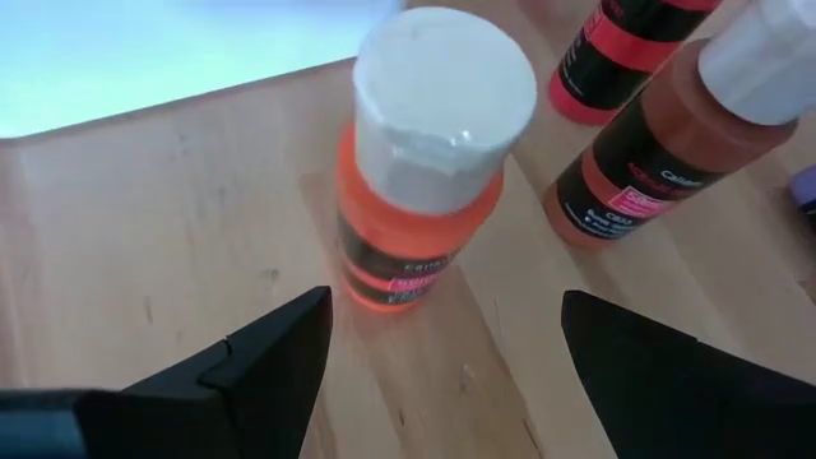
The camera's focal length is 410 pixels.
Operator: A crop window is centered on the cap at (443, 69). To re-center it on the bottle at (718, 107), which way should it slide, left or right? Format: JSON
Robot: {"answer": "right"}
Operator: If the cap at (443, 69) and the bottle at (718, 107) swapped places, would the cap at (443, 69) look bigger to the camera afterward? Format: JSON
Robot: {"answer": "no"}
Operator: Someone faces the lens and wants the bottle at (718, 107). Starting from the cap at (443, 69), which way should they reach, their left or right? Format: JSON
Robot: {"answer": "left"}
